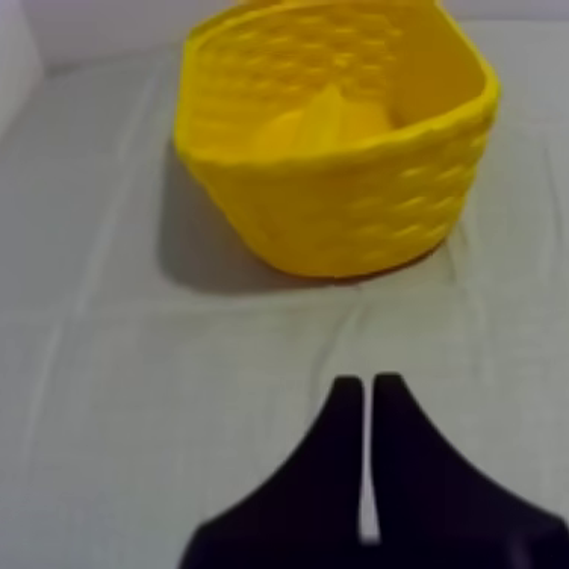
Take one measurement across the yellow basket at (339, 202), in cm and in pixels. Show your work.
True size ≈ 17.9 cm
Opposite edges: (174, 138), (486, 138)
Size in the image = 486 − 174 = 312 px
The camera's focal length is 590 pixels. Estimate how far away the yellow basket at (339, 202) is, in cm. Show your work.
Distance from the camera = focal length × true size ÷ size in the image = 590 × 17.9 ÷ 312 = 33.8 cm
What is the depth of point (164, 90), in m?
0.601
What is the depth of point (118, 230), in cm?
44.4
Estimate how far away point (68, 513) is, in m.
0.283
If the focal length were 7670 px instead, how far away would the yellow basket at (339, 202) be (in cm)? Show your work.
Distance from the camera = focal length × true size ÷ size in the image = 7670 × 17.9 ÷ 312 = 440.0 cm
